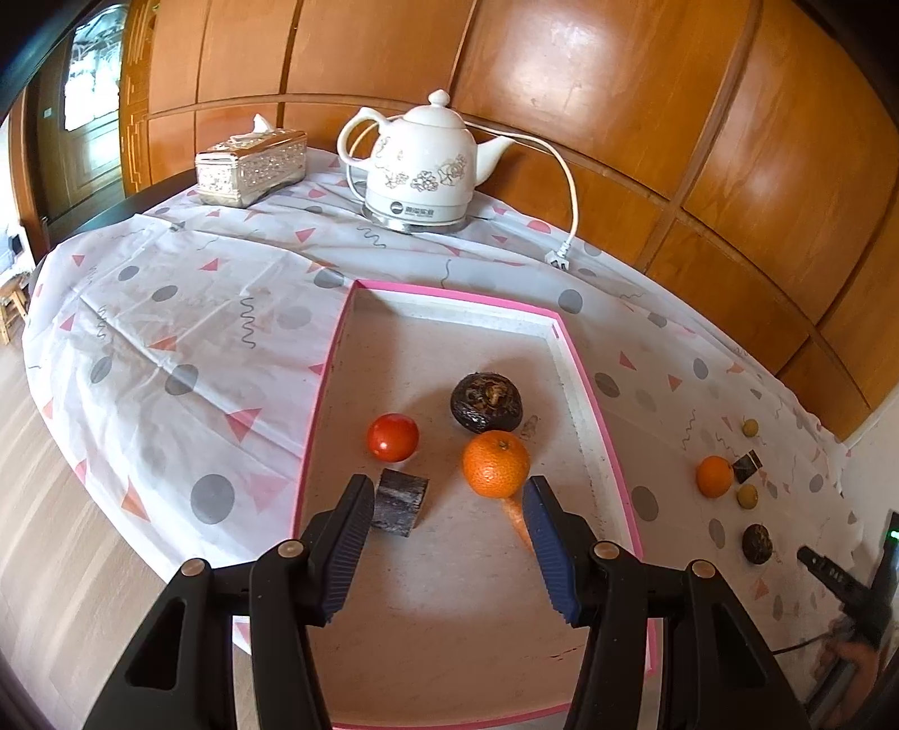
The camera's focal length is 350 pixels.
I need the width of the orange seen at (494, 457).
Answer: 3.8 cm
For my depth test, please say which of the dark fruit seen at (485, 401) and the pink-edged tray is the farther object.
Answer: The dark fruit
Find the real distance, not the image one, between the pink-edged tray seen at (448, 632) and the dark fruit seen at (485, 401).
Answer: 14.0 cm
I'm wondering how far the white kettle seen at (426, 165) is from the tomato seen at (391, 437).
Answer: 33.8 cm
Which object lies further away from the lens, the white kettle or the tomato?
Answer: The white kettle
